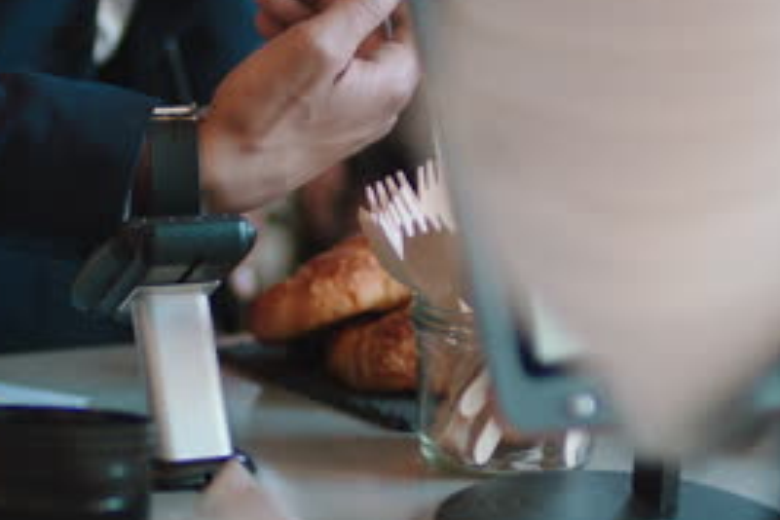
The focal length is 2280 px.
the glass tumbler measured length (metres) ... 0.096
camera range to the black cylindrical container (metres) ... 0.888
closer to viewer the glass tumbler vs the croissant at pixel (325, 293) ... glass tumbler
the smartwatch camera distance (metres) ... 1.072
